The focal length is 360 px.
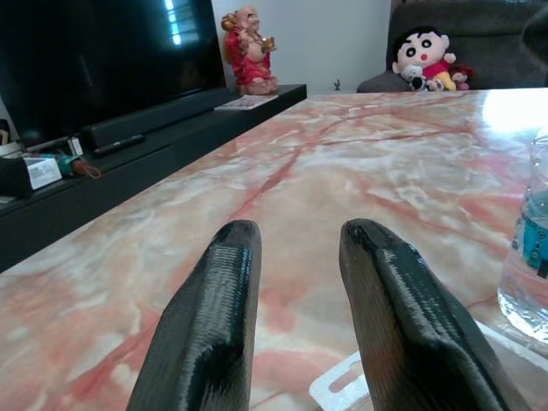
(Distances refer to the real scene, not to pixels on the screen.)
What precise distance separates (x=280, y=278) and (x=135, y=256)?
0.140m

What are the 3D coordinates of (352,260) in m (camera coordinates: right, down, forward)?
(0.020, 0.014, 0.088)

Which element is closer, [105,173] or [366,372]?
[366,372]

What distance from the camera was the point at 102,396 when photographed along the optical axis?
0.194 m

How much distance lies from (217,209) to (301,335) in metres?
0.191

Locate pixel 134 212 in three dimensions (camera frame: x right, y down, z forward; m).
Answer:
(-0.155, 0.008, 0.393)

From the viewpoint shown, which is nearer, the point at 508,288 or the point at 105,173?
the point at 508,288

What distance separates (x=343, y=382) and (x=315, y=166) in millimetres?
301

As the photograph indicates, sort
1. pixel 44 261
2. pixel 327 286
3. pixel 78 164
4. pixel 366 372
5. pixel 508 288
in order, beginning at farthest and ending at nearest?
pixel 78 164, pixel 44 261, pixel 327 286, pixel 508 288, pixel 366 372

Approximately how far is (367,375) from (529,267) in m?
0.142

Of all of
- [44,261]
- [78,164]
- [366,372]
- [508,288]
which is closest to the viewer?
[366,372]

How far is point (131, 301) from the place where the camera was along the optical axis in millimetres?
259

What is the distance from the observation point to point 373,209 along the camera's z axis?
12.73 inches

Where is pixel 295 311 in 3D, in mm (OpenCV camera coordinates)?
(13, 65, 219)

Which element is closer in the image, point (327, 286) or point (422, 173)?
point (327, 286)

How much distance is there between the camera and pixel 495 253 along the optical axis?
0.811 ft

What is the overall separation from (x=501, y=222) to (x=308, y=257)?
159mm

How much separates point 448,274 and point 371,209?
0.103 metres

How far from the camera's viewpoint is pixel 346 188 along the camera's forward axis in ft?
1.209

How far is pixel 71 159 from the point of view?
1014 millimetres

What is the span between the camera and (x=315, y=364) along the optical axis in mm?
180

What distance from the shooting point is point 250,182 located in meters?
0.415

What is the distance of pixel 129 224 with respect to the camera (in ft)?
1.199
